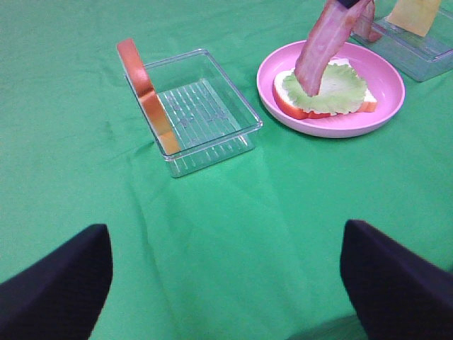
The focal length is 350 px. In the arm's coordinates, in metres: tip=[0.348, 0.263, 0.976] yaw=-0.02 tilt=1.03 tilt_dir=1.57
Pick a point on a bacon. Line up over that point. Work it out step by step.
Bacon: at (333, 28)
Going straight down, the gripper lands: below the picture
Gap right in the picture ≈ 0.123 m
Gap up in the picture ≈ 0.317 m
Picture right, in the arm's axes = (cos(yaw), sin(yaw)) = (cos(-0.02), sin(-0.02)) = (1.000, -0.020)
Picture up, in the arm's axes = (-sin(yaw), cos(yaw)) = (0.020, 1.000)
Move = gap right × picture right + gap up × picture up = 0.123 × (1.000, -0.020) + 0.317 × (0.020, 1.000) = (0.129, 0.315) m
New position = tip + move = (0.348, 0.263) + (0.129, 0.315) = (0.477, 0.578) m
Distance to move = √(0.129² + 0.315²) = 0.340 m
Lined up before the move (within 0.02 m)? 0.340 ≥ 0.02, so no
